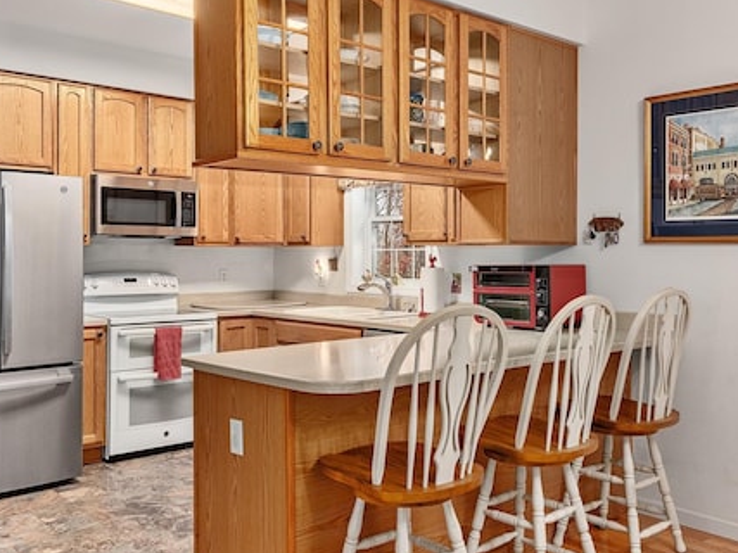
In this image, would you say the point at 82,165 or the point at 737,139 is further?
the point at 82,165

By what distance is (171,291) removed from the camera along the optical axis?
16.6 feet

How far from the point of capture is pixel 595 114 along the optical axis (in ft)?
12.5

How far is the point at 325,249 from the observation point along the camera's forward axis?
5601 mm

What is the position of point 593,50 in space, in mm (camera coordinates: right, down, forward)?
(1117, -1125, 3801)

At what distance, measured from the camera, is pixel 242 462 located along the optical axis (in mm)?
2467

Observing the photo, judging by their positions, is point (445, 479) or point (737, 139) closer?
point (445, 479)

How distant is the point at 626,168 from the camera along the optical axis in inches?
145

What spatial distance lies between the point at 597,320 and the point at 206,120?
60.4 inches

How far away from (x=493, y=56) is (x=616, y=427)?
1705 mm

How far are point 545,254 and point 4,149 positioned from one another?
9.94ft

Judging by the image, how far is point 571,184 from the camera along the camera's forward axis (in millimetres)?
3870

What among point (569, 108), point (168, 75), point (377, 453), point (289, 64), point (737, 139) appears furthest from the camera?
point (168, 75)

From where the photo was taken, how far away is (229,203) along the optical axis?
5.19 meters

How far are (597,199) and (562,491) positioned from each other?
55.5 inches

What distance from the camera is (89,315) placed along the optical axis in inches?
181

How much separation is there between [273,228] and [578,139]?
2.30 meters

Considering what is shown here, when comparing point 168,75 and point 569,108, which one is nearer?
point 569,108

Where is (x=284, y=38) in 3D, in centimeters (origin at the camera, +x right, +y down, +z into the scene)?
(-30, -84, 264)

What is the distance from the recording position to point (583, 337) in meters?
2.58

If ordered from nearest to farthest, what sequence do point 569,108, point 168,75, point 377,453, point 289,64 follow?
point 377,453, point 289,64, point 569,108, point 168,75

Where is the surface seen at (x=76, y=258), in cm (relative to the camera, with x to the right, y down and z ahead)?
(-157, -10, 402)

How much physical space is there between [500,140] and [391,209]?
1755 millimetres
